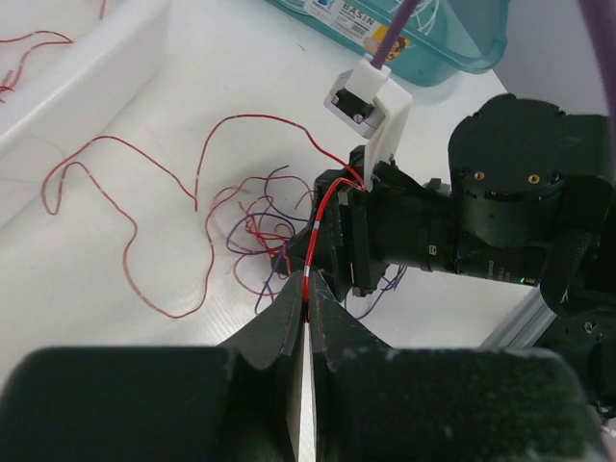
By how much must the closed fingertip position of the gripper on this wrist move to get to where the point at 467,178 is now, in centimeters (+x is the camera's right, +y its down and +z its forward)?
(7.3, -4.4, 2.1)

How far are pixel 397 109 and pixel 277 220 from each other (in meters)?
0.188

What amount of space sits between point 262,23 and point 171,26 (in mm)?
104

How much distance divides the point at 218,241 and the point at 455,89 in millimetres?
404

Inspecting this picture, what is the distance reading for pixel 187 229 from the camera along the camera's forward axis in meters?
0.345

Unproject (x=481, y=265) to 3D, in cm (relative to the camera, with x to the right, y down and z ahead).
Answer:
(10.5, 1.7, 23.0)

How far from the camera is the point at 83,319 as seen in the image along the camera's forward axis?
0.298 meters

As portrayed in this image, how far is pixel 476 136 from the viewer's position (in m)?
0.178

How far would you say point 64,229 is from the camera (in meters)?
0.309

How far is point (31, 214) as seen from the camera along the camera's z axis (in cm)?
30.3

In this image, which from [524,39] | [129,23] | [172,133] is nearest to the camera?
[129,23]

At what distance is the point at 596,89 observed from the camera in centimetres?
54.7

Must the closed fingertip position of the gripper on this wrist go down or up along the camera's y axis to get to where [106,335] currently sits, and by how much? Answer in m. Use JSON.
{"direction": "down", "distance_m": 0.062}

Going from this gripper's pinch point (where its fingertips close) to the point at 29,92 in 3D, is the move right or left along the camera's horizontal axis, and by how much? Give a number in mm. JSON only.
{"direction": "left", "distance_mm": 146}

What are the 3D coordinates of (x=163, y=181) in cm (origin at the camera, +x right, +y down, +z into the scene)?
(-13.7, -5.1, 34.9)

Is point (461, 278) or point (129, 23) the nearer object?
point (129, 23)

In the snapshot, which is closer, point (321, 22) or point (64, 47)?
point (64, 47)

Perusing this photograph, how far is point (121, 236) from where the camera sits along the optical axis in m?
0.324

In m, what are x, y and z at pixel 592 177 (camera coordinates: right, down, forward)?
(0.114, -0.024, 0.151)

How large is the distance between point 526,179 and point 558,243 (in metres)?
0.046

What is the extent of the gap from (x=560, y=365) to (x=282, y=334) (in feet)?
0.201

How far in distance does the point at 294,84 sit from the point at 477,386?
17.46 inches

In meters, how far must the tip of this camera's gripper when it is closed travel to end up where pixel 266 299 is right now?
0.215

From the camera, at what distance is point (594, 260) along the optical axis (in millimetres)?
186

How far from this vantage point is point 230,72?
0.406 m

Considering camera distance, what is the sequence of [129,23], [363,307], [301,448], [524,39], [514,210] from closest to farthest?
1. [514,210]
2. [129,23]
3. [301,448]
4. [363,307]
5. [524,39]

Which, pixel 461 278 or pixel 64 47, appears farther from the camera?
pixel 461 278
